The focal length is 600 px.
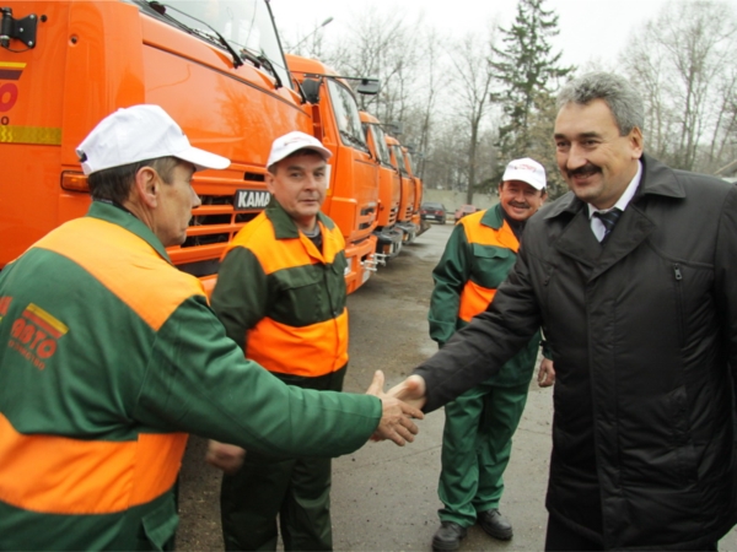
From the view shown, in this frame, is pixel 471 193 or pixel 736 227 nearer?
pixel 736 227

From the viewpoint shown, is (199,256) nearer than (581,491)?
No

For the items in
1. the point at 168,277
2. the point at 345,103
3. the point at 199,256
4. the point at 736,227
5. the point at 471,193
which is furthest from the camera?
the point at 471,193

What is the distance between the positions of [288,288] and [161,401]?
124 centimetres

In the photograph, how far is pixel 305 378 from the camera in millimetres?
2699

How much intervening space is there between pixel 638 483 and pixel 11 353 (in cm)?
185

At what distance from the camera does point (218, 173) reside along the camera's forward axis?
3801mm

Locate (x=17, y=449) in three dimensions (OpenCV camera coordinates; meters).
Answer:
(-0.79, 0.39, 1.35)

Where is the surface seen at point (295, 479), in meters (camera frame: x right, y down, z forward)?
(-0.34, 0.95, 2.81)

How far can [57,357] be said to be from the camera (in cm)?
135

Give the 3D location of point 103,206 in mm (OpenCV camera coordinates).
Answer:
(-687, -180, 1558)

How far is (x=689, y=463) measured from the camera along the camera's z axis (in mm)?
1880

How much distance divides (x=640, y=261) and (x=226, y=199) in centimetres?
283

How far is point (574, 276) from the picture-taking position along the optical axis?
209cm

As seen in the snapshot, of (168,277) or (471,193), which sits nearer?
(168,277)

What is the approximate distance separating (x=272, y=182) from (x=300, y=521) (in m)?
1.63

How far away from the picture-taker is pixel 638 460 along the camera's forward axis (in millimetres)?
1927

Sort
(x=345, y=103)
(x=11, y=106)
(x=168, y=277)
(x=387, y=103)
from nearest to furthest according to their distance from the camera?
(x=168, y=277)
(x=11, y=106)
(x=345, y=103)
(x=387, y=103)

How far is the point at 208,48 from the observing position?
366 cm

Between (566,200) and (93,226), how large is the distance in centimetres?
165

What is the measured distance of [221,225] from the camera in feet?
13.2

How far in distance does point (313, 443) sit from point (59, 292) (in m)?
0.78

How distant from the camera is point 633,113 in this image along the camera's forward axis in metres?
2.02
